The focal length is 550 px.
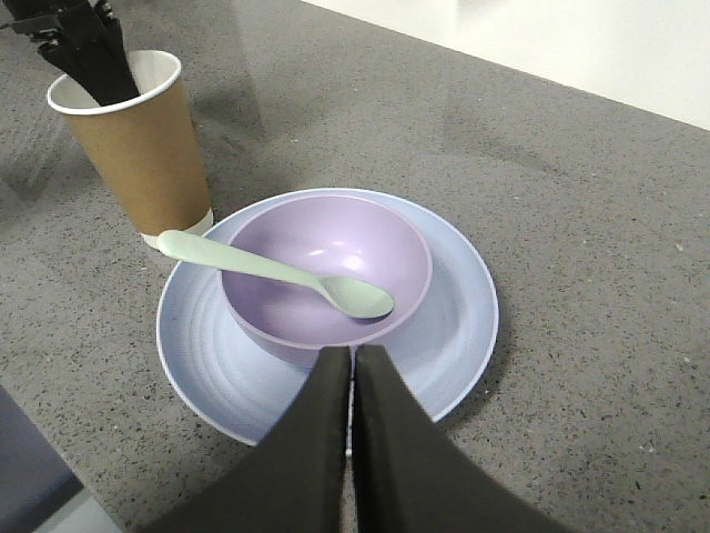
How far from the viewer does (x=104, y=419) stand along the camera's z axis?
1.142 feet

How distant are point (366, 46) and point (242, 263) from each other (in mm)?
462

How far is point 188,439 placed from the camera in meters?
0.337

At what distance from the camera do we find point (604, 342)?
0.378 m

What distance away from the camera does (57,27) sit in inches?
13.29

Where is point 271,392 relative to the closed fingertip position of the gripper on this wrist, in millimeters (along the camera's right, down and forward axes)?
(-53, 57, 228)

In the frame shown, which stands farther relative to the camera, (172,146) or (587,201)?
(587,201)

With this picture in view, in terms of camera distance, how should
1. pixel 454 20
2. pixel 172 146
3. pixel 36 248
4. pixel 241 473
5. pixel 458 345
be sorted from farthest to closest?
pixel 454 20, pixel 36 248, pixel 172 146, pixel 458 345, pixel 241 473

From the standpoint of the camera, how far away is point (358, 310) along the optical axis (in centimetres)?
37.4

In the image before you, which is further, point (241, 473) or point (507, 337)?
point (507, 337)

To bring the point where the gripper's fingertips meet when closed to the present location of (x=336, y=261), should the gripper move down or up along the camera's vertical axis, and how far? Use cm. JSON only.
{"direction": "up", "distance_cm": 2.4}

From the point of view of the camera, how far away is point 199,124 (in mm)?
593

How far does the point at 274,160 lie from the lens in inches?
21.36

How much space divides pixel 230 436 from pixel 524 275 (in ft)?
0.791

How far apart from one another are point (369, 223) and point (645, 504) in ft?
0.777

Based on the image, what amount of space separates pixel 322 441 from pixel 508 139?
521 millimetres

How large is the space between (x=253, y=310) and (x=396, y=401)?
0.957 ft

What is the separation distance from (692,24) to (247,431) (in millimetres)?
529

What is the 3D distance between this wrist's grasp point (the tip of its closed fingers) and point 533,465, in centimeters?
24.0

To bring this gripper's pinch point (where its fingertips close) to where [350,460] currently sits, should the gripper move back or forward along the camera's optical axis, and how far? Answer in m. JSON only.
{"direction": "forward", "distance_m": 0.167}

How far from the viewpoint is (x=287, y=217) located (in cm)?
40.1

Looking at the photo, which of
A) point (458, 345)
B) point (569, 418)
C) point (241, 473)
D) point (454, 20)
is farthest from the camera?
point (454, 20)

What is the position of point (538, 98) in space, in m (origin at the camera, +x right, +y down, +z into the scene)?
(0.200, -0.171, 0.609)

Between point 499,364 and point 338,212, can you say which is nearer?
point 499,364

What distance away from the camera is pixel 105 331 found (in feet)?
1.306

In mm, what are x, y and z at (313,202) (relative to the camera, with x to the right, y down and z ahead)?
(-31, -37, 402)

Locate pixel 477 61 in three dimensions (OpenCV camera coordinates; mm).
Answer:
(148, -234, 676)
